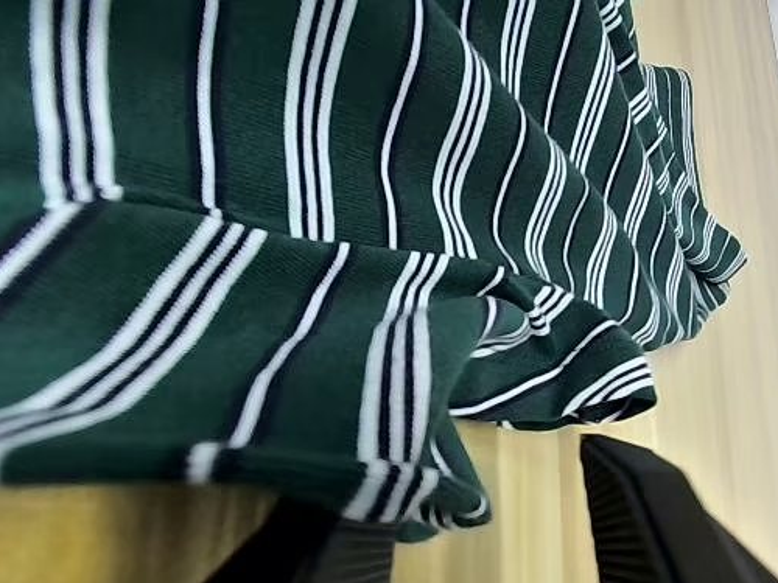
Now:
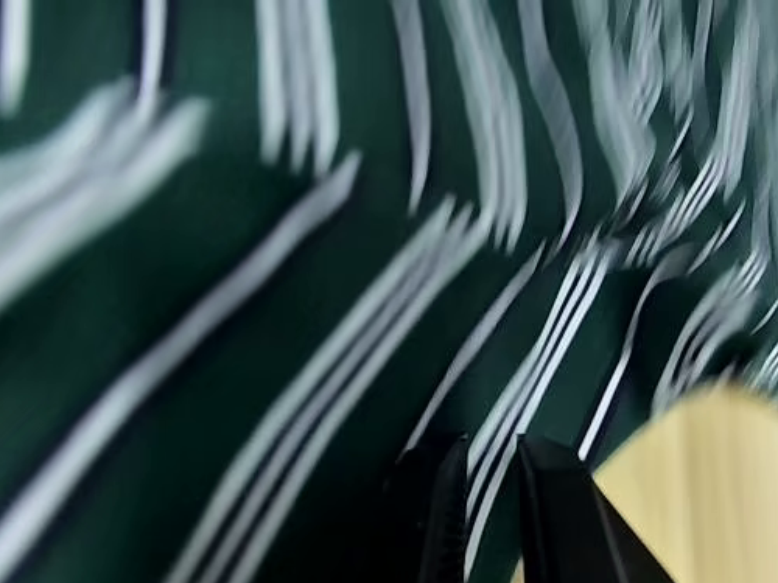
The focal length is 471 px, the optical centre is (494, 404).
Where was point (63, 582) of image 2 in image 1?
on the gripper
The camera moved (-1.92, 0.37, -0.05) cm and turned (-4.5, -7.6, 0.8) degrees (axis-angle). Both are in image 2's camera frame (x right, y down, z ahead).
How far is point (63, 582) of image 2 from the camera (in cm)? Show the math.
Match in image 1: it moves with the camera, so can't triangulate
Depth ≈ 6.7 cm
